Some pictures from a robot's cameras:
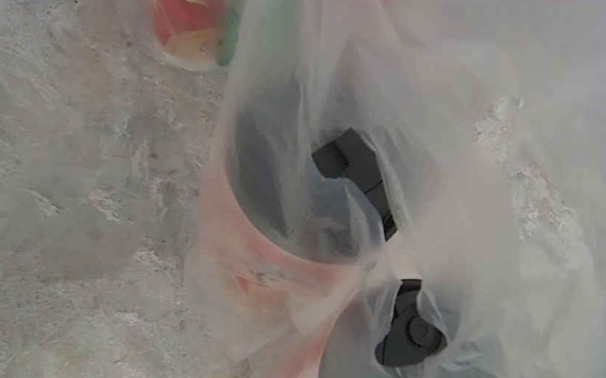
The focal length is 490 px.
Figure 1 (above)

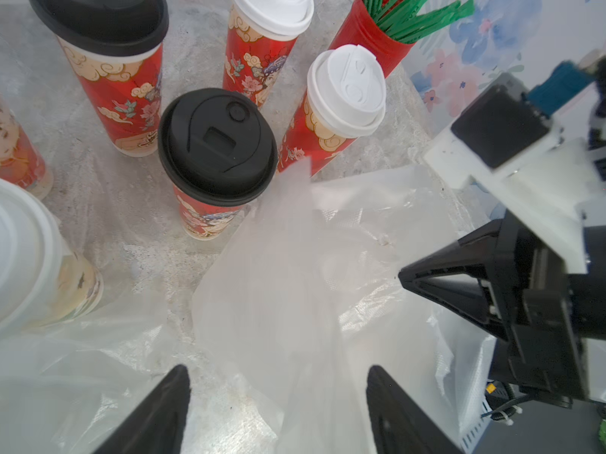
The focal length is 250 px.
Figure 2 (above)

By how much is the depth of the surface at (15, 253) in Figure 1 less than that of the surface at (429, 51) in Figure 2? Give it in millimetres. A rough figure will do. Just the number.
302
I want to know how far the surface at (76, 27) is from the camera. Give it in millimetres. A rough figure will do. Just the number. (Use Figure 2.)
161
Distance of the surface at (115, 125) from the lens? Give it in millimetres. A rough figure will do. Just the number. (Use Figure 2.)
253
